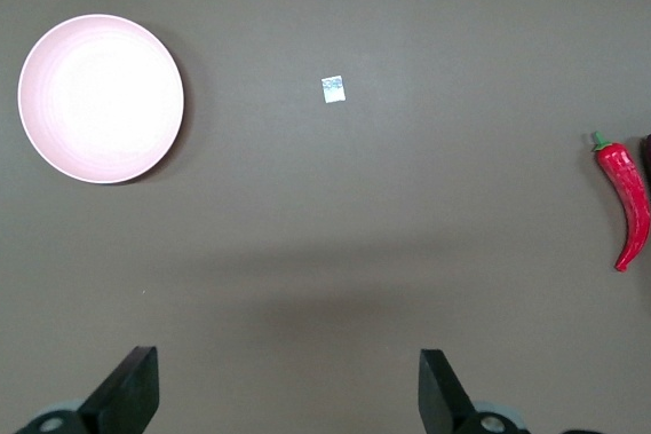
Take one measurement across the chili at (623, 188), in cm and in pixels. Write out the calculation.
Actual size ≈ 14.2 cm
Endpoints: (615, 142), (636, 256)
Size in the image = √((636 - 615)² + (256 - 142)²) = 116 px
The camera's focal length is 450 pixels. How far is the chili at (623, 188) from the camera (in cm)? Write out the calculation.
Depth = focal length × actual size / size in the image = 450 × 14.2 / 116 = 55.1 cm
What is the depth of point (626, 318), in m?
0.56
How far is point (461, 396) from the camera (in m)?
0.12
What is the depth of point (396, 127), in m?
0.54
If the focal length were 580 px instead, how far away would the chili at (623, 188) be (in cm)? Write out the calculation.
Depth = focal length × actual size / size in the image = 580 × 14.2 / 116 = 71.0 cm
